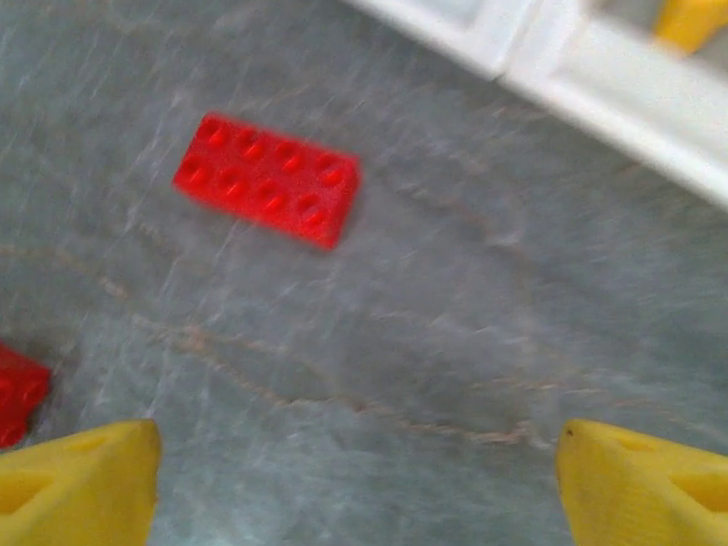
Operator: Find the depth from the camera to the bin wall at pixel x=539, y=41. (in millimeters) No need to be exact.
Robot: 149 mm
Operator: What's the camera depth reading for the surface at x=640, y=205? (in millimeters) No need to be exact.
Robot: 177 mm
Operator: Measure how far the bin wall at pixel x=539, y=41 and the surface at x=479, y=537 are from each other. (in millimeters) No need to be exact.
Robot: 160 mm
